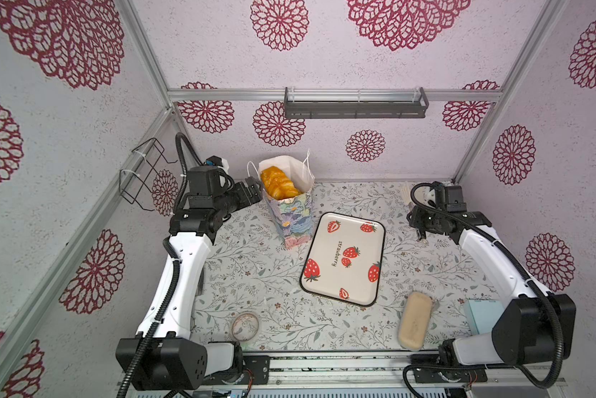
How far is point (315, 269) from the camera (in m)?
0.958
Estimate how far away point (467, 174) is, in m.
1.213
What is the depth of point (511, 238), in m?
0.947
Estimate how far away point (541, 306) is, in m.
0.416
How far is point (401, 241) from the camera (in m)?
1.041
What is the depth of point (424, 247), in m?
1.023
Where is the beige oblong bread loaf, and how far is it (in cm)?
(416, 310), 83.8 cm
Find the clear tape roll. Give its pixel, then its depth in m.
(246, 324), 0.843 m
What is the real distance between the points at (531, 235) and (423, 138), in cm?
52.2
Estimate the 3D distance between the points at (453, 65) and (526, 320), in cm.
81.0
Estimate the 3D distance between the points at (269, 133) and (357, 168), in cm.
42.7
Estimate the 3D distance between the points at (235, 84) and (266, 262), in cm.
64.1
